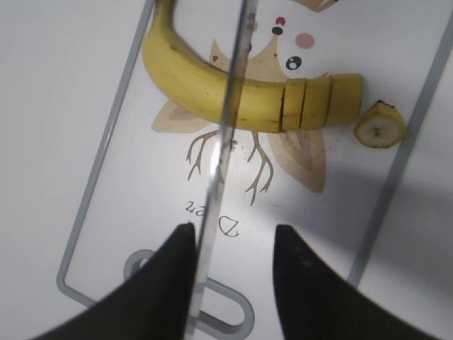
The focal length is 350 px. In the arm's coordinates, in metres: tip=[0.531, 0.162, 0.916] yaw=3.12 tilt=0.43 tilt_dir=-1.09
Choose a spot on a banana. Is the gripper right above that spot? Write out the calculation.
Banana: at (381, 127)
Going straight down, the gripper lands at: (270, 203)
Offset right in the image ≈ 0.070 m
Offset up in the image ≈ 0.053 m
Image right, in the arm's axes = (cos(yaw), sin(yaw)) = (cos(3.12), sin(3.12)) = (-1.000, 0.022)
Image up, in the arm's axes = (-sin(yaw), cos(yaw)) = (-0.022, -1.000)
Move = offset right × image right + offset up × image up = 0.070 × (-1.000, 0.022) + 0.053 × (-0.022, -1.000) = (-0.071, -0.051) m
New position = tip + move = (0.531, 0.162) + (-0.071, -0.051) = (0.460, 0.111) m
Length of the move = √((-0.071)² + (-0.051)²) = 0.087 m
Lined up (within 0.02 m)? 0.087 ≥ 0.02, so no
